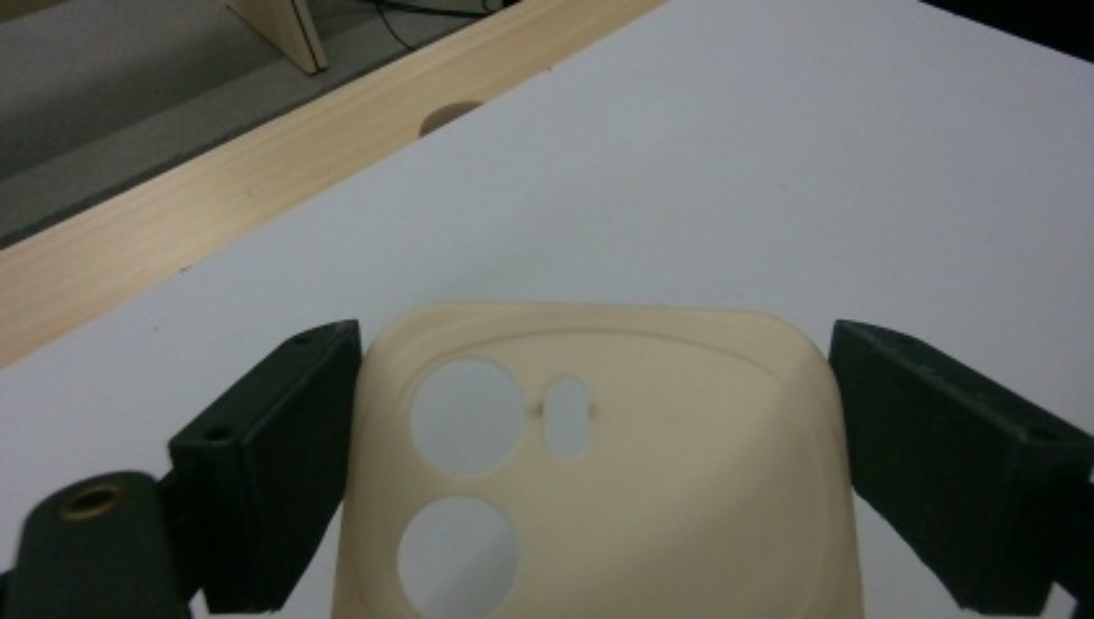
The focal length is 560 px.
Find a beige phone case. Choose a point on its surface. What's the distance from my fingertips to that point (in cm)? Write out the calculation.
Where the fingertips would meet: at (594, 347), depth ≈ 11.4 cm
Beige phone case: at (661, 509), depth ≈ 8.6 cm
Ahead = object depth − fingertip depth = 8.6 − 11.4 = -2.8 cm
Right of the fingertips ≈ 0.8 cm
Down from the fingertips ≈ 2.3 cm
Total distance = √(ahead² + right² + down²) = √((-2.8)² + 0.8² + 2.3²) = 3.7 cm
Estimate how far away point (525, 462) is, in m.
0.089
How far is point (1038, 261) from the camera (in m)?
0.224
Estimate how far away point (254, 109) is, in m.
1.392
